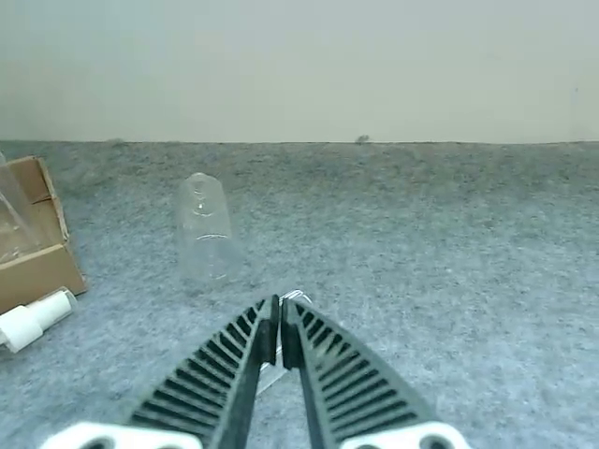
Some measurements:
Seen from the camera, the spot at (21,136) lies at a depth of 47.3 centimetres.
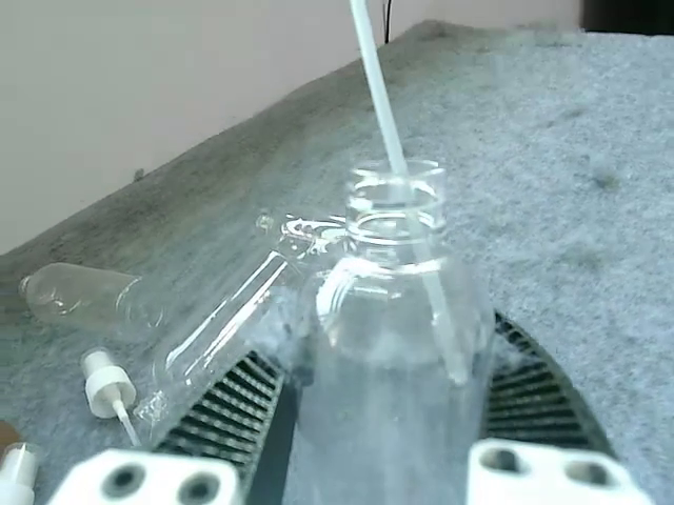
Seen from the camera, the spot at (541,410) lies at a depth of 8.7 centimetres.
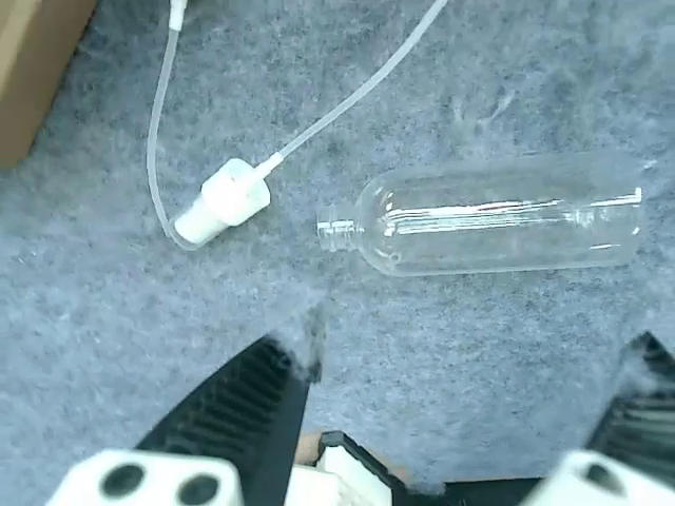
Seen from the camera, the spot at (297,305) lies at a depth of 22.7 centimetres.
